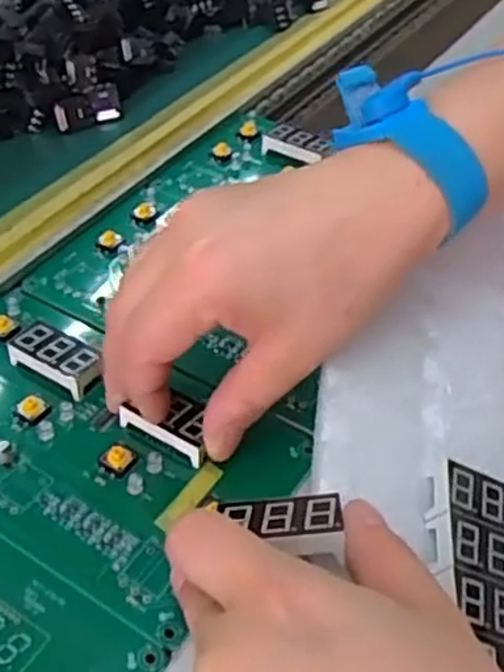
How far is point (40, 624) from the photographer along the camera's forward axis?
0.249m

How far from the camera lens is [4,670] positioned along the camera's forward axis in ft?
0.778

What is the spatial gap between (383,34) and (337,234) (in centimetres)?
43.8

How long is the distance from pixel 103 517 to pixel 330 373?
0.319 ft

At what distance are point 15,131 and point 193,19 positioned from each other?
0.532 ft

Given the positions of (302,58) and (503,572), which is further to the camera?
(302,58)

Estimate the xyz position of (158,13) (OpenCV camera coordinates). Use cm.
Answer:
(-6.2, -21.2, 52.8)

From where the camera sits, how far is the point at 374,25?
0.613 metres

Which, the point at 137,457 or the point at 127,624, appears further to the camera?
the point at 137,457

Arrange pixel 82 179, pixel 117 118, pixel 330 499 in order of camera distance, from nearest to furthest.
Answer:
pixel 330 499 → pixel 82 179 → pixel 117 118

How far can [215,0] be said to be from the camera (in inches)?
21.77

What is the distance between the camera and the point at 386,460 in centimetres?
26.9

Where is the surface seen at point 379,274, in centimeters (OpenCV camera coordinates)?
(4.2, -2.0, 26.4)

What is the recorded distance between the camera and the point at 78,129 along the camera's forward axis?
0.452 meters

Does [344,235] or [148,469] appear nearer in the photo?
[344,235]

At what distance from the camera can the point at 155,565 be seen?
0.873 ft

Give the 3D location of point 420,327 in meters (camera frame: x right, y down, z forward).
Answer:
(0.066, -0.003, 0.311)

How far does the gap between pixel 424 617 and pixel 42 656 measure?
12.6cm

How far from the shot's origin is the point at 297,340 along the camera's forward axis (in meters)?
0.265

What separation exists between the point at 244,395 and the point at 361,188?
0.081m

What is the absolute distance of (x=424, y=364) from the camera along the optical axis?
11.86 inches

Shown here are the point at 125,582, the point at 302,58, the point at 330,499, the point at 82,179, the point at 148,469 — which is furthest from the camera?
the point at 302,58

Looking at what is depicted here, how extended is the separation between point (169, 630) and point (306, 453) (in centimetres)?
8.9
